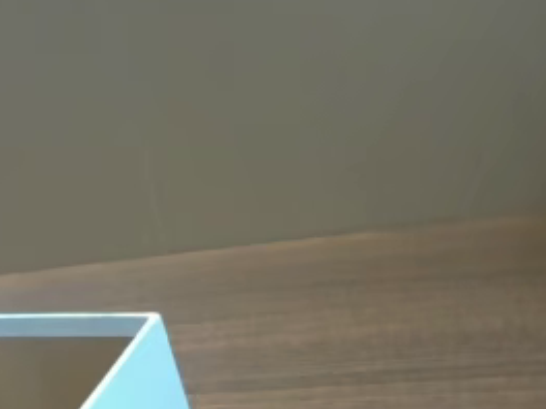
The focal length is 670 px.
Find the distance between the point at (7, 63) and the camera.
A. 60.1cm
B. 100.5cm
A. 60.1cm
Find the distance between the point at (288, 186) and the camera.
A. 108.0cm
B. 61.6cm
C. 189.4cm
B. 61.6cm
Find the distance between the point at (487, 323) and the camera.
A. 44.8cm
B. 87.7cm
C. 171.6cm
A. 44.8cm
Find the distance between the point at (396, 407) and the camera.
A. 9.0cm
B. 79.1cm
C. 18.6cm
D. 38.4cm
D. 38.4cm
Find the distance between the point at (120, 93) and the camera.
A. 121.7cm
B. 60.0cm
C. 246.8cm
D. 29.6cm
B. 60.0cm
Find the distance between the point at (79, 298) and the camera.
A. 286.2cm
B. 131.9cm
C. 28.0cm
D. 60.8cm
D. 60.8cm
